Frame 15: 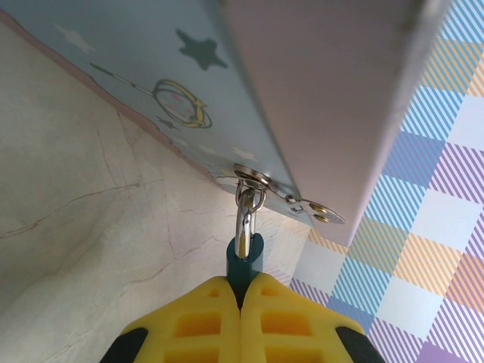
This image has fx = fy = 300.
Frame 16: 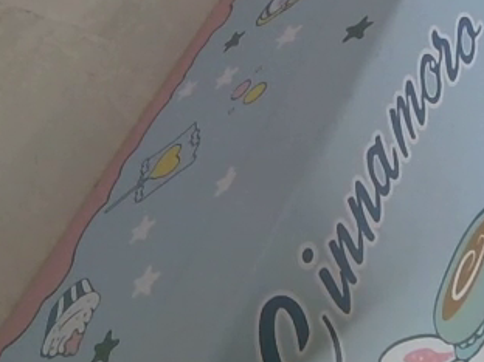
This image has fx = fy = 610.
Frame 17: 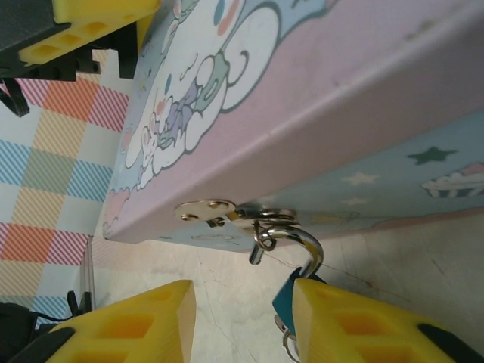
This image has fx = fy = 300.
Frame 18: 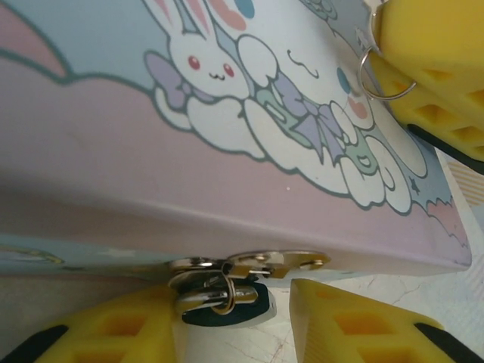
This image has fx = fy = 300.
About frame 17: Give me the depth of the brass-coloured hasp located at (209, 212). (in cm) The brass-coloured hasp located at (209, 212) sits about 8.3 centimeters away.
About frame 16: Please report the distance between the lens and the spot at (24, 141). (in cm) The spot at (24, 141) sits about 14.3 centimeters away.
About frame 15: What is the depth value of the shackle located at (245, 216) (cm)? It's about 9.3 centimeters away.
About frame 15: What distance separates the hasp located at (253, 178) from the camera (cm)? It's 10.0 centimeters away.
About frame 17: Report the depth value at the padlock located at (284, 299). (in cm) The depth is 10.6 centimeters.
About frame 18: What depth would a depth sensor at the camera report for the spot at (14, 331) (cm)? Looks like 7.5 centimeters.
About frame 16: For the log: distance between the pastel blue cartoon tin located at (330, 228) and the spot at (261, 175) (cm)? ~1.5 centimeters
